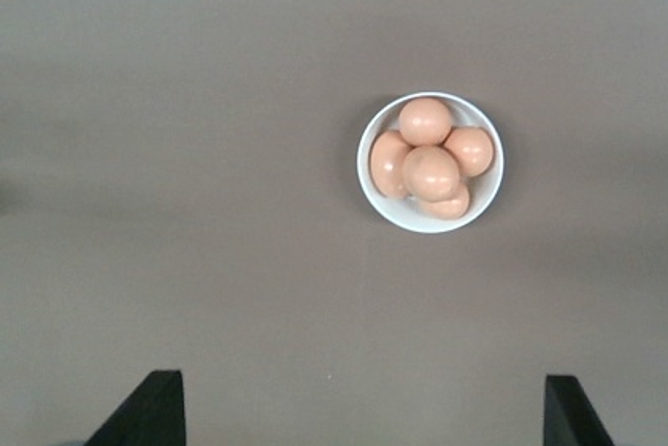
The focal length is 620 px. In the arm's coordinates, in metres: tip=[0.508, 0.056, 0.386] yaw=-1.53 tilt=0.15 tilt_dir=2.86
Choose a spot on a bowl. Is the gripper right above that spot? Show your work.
Bowl: at (367, 180)
Where the gripper would land: (412, 132)
Gap right in the picture ≈ -0.039 m
Gap up in the picture ≈ -0.043 m
Picture right, in the arm's axes = (cos(yaw), sin(yaw)) = (cos(-1.53), sin(-1.53)) = (0.041, -0.999)
Picture up, in the arm's axes = (-sin(yaw), cos(yaw)) = (0.999, 0.041)
Move = gap right · picture right + gap up · picture up = -0.039 · (0.041, -0.999) + (-0.043) · (0.999, 0.041) = (-0.045, 0.037) m
New position = tip + move = (0.508, 0.056) + (-0.045, 0.037) = (0.463, 0.093) m
Length of the move = √((-0.045)² + 0.037²) = 0.058 m
Lined up (within 0.02 m)? 0.058 ≥ 0.02, so no
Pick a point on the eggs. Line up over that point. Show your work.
Eggs: at (432, 167)
Where the gripper would land: (412, 132)
Gap right in the picture ≈ 0.016 m
Gap up in the picture ≈ -0.025 m
Picture right, in the arm's axes = (cos(yaw), sin(yaw)) = (cos(-1.53), sin(-1.53)) = (0.041, -0.999)
Picture up, in the arm's axes = (-sin(yaw), cos(yaw)) = (0.999, 0.041)
Move = gap right · picture right + gap up · picture up = 0.016 · (0.041, -0.999) + (-0.025) · (0.999, 0.041) = (-0.024, -0.017) m
New position = tip + move = (0.508, 0.056) + (-0.024, -0.017) = (0.484, 0.039) m
Length of the move = √((-0.024)² + (-0.017)²) = 0.029 m
Lined up before the move (within 0.02 m)? 0.029 ≥ 0.02, so no
